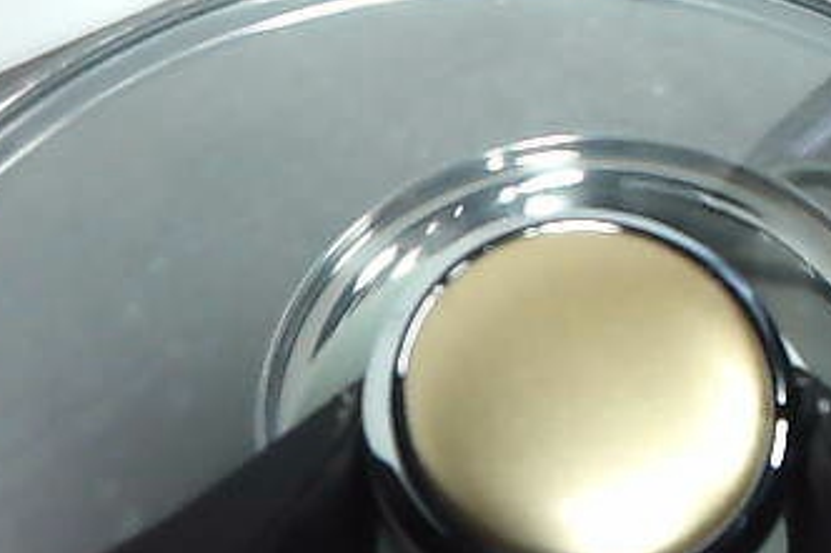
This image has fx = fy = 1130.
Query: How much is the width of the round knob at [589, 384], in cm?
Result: The round knob at [589, 384]: about 3.7 cm.
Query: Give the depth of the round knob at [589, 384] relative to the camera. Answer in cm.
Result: Maybe 10.7 cm.
